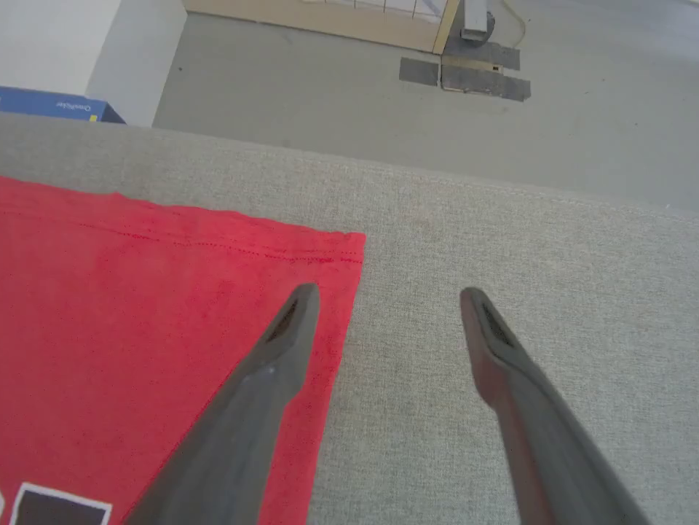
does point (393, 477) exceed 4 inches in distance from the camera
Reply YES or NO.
YES.
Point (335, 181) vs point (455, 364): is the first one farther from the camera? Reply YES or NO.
YES.
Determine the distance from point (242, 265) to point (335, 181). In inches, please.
2.9
